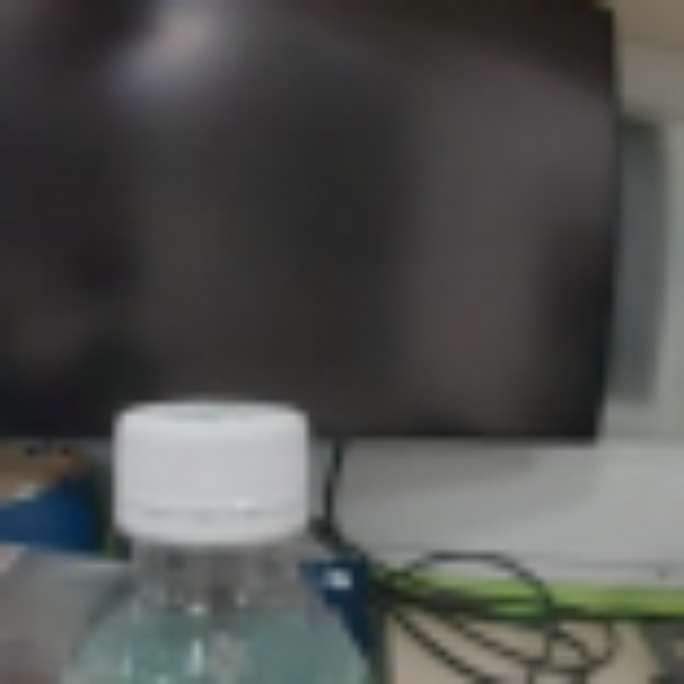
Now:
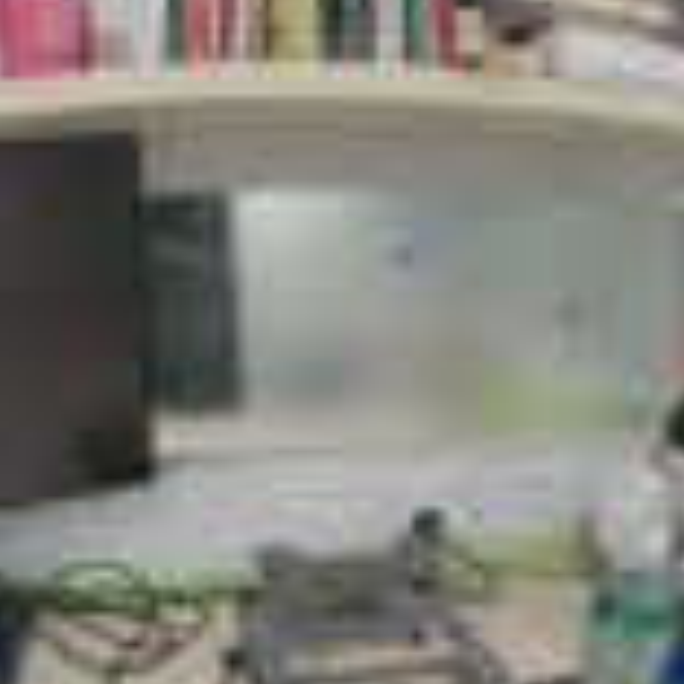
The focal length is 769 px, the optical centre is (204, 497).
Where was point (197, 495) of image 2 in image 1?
[622, 479]
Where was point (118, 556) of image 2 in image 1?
[503, 549]
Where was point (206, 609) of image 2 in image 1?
[613, 631]
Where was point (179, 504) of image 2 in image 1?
[600, 487]
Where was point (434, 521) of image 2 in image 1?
out of view
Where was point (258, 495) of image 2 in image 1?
out of view
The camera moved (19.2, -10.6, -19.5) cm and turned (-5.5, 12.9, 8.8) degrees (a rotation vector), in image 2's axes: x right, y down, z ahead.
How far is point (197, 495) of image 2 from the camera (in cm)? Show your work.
In image 1: (622, 479)
Lens distortion: too large to triangulate
Estimated depth ≈ 77.2 cm
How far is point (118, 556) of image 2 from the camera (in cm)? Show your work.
In image 1: (503, 549)
Lens distortion: too large to triangulate
Estimated depth ≈ 79.3 cm
